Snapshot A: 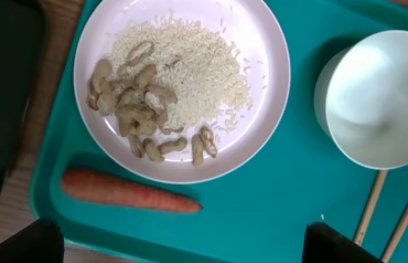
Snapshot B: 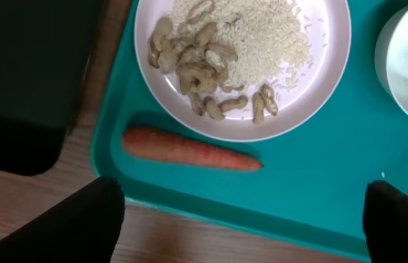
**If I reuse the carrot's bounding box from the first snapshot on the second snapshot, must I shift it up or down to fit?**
Up.

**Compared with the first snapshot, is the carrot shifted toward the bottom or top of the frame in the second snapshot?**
Top.

